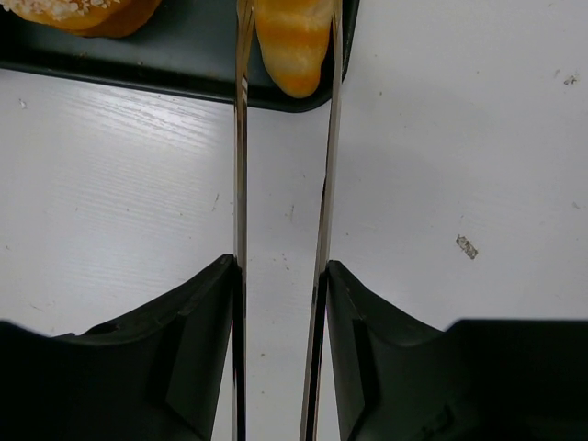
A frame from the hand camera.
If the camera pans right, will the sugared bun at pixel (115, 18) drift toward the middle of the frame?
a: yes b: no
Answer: b
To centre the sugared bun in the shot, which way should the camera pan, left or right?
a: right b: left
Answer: b
